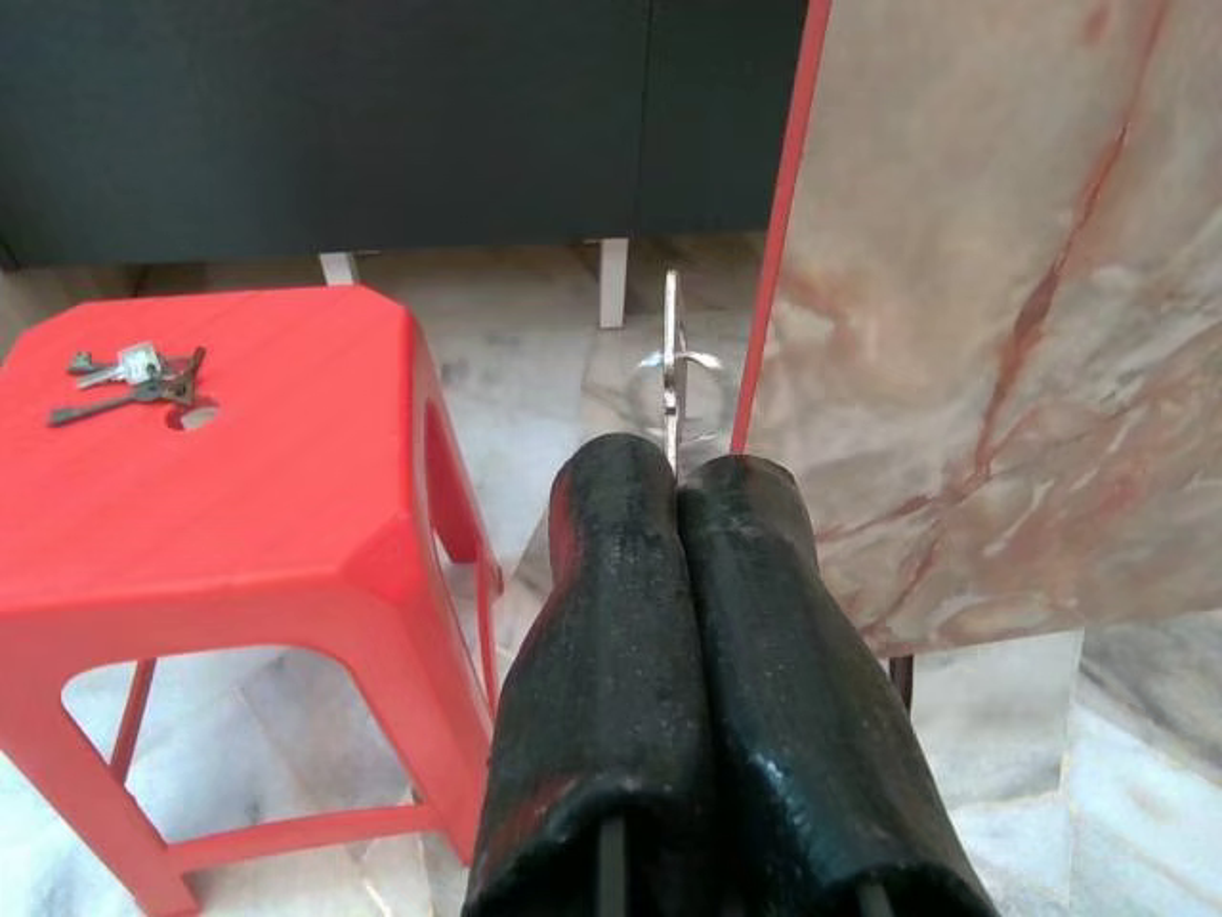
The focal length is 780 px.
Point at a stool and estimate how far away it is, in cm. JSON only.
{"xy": [273, 524], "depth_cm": 44.5}
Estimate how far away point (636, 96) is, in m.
0.901
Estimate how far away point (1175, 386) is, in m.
0.453
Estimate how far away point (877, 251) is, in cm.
35.2
